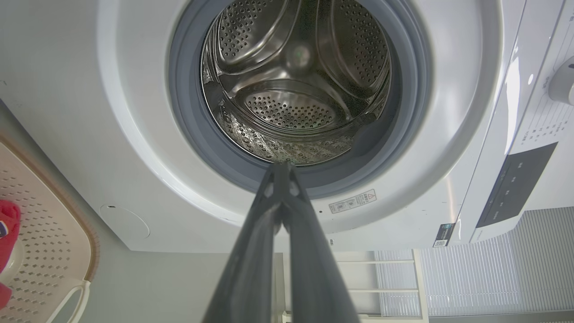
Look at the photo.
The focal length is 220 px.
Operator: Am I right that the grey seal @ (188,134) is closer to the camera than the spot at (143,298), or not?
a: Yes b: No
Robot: a: Yes
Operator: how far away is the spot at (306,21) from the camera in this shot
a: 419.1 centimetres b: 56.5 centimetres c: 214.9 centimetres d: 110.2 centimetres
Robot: b: 56.5 centimetres
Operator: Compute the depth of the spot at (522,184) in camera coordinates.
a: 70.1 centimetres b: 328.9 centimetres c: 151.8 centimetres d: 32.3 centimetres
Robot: d: 32.3 centimetres
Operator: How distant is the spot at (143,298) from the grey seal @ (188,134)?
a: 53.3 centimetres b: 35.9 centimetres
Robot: a: 53.3 centimetres
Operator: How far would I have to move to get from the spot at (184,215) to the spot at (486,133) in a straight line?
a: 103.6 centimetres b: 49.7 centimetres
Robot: b: 49.7 centimetres
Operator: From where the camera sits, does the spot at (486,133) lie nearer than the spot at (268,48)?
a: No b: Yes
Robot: b: Yes
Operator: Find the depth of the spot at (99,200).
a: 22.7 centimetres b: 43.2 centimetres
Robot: b: 43.2 centimetres
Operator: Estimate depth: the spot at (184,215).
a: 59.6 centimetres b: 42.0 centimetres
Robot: b: 42.0 centimetres
